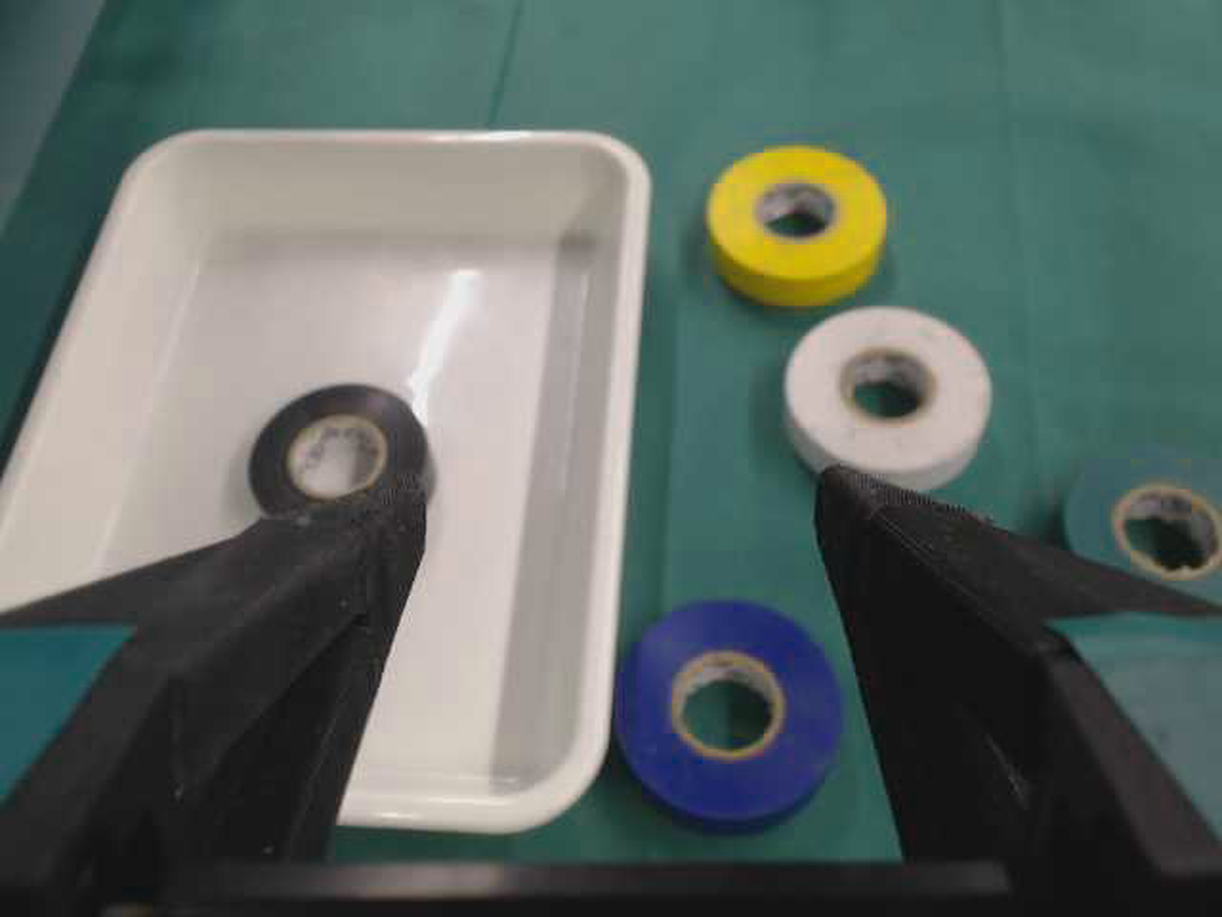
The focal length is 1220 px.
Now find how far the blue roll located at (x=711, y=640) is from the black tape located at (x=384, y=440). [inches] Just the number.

5.7

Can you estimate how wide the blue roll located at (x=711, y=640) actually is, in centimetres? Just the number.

7.5

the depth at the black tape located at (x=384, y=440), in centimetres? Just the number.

45.8

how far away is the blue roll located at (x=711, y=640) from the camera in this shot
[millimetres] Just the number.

411

